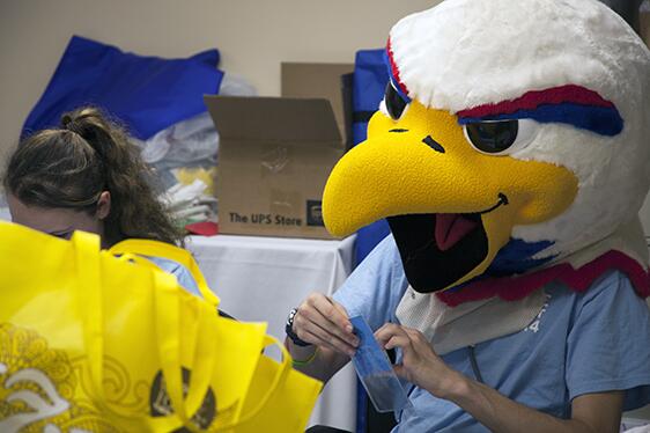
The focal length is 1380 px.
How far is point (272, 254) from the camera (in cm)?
372.3
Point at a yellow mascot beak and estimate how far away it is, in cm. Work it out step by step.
Pixel: (441, 196)
Opposite edges: (330, 180), (563, 210)
Size in pixels = sqrt((563 - 330)**2 + (210 - 180)**2) = 235 px
True size ~ 40.0 cm
Depth = focal length * true size / size in pixels = 1380 * 40.0 / 235 = 234.9 cm
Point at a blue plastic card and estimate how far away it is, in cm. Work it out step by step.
Pixel: (377, 371)
Opposite edges: (353, 317), (394, 410)
Size in pixels = sqrt((394 - 353)**2 + (410 - 317)**2) = 102 px
True size ~ 17.4 cm
Depth = focal length * true size / size in pixels = 1380 * 17.4 / 102 = 235.4 cm
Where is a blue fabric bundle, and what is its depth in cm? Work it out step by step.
Pixel: (126, 87)
Opposite edges: (41, 96), (219, 82)
Size in pixels = sqrt((219 - 41)**2 + (96 - 82)**2) = 179 px
True size ~ 57.1 cm
Depth = focal length * true size / size in pixels = 1380 * 57.1 / 179 = 440.2 cm
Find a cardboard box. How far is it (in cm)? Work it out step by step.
Pixel: (279, 155)
Opposite edges: (251, 234), (309, 67)
Size in pixels = sqrt((309 - 251)**2 + (234 - 67)**2) = 177 px
True size ~ 49.4 cm
Depth = focal length * true size / size in pixels = 1380 * 49.4 / 177 = 385.2 cm
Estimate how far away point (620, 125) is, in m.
2.36
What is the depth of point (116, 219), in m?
2.85
